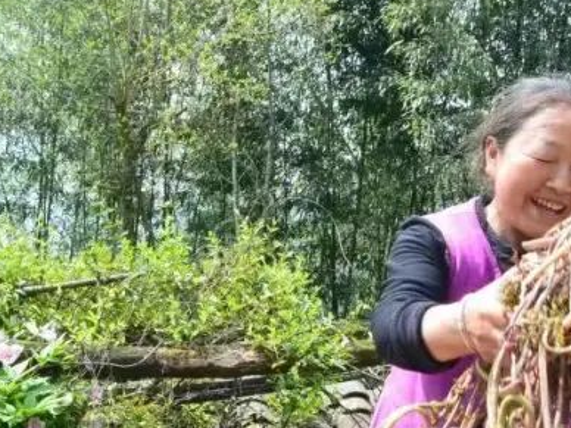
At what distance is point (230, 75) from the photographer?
11.2 m

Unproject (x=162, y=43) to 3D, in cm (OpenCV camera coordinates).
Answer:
(-109, -153, 1041)

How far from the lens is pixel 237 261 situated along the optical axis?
5744 millimetres

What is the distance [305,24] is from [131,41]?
1.80m

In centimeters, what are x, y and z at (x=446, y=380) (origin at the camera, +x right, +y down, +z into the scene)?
(25, 25, 169)

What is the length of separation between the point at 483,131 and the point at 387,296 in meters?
0.44

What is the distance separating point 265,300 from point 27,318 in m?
1.24

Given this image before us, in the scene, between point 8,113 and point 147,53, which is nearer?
point 147,53

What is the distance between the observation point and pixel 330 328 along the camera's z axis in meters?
5.61

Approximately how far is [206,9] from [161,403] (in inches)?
271

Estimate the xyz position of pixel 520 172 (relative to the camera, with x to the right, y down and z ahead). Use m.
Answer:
(0.35, -0.06, 1.65)

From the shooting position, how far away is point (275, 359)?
541 cm

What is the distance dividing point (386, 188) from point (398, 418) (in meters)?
10.8

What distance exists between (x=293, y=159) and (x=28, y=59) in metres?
3.60

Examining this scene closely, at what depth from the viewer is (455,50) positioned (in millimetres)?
10685

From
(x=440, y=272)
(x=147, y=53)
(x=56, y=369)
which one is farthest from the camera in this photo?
(x=147, y=53)

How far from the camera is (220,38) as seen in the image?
36.5 feet

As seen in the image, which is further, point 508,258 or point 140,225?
point 140,225

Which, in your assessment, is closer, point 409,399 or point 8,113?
point 409,399

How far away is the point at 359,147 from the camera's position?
11.8m

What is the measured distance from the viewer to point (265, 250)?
6.15m

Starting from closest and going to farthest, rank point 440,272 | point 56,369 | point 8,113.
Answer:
point 440,272 → point 56,369 → point 8,113

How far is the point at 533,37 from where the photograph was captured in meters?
11.2
